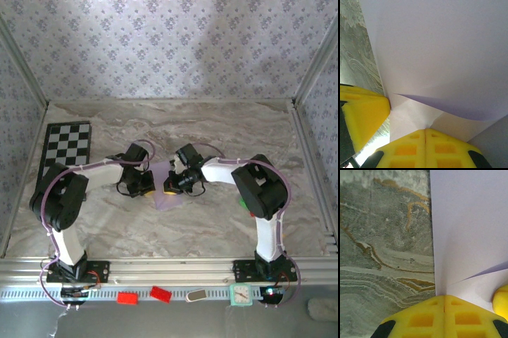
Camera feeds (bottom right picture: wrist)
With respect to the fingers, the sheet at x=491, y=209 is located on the right.
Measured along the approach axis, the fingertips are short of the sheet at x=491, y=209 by 1.2 cm.
